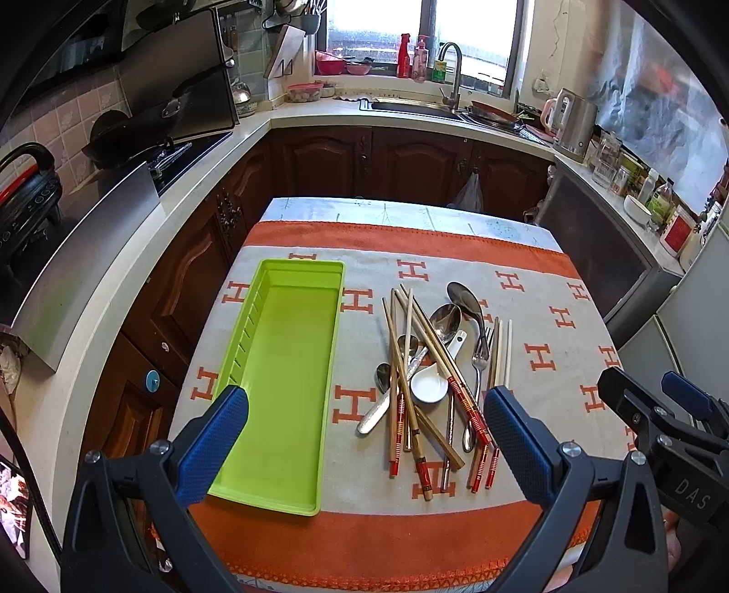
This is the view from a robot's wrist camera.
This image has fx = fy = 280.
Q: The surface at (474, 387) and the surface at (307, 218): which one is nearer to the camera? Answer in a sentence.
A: Pretty sure it's the surface at (474, 387).
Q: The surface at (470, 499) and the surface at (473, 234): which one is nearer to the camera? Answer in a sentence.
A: Pretty sure it's the surface at (470, 499).
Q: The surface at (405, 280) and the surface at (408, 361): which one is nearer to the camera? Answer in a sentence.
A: Pretty sure it's the surface at (408, 361).
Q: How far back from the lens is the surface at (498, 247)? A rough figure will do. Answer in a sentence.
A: That's 49 cm.
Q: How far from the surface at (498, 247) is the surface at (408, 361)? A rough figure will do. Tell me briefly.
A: Around 33 cm, point to point.
